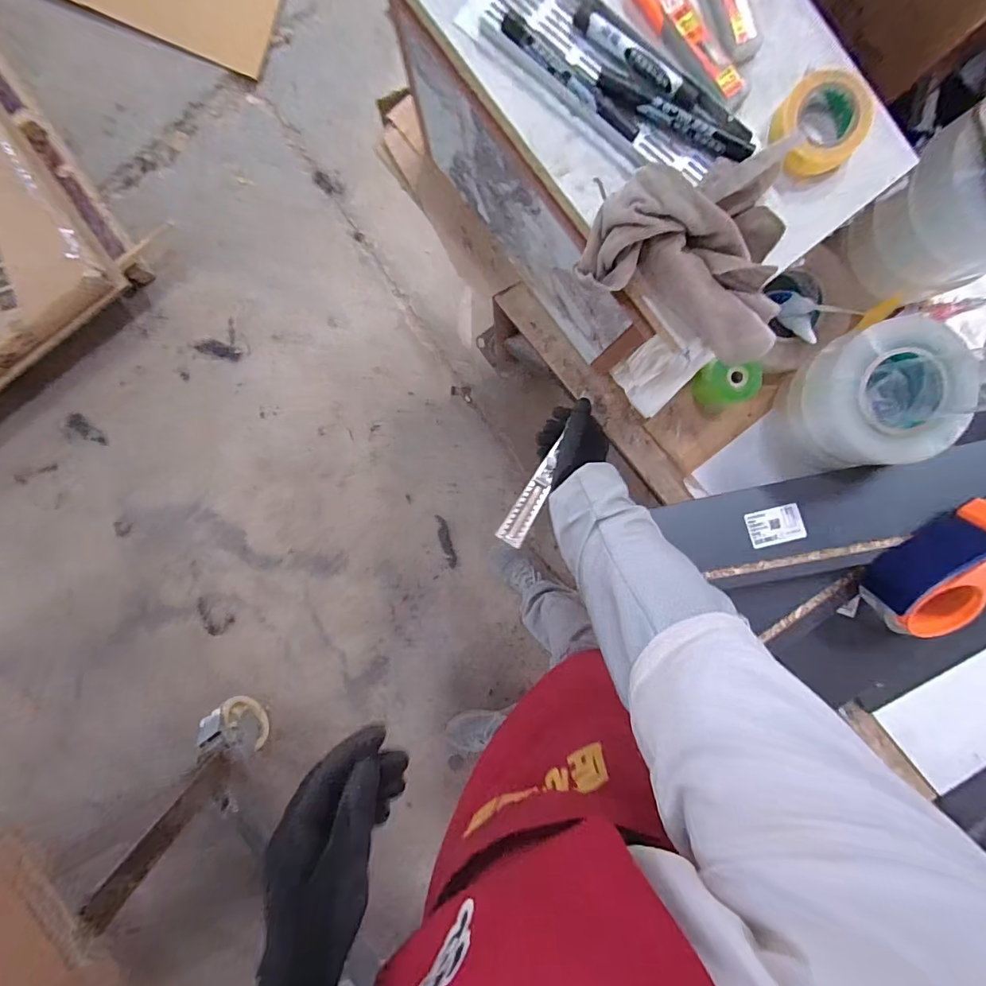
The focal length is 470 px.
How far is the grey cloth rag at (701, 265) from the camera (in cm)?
34.2
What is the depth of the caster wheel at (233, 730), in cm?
114.9
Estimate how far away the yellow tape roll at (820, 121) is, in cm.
34.5
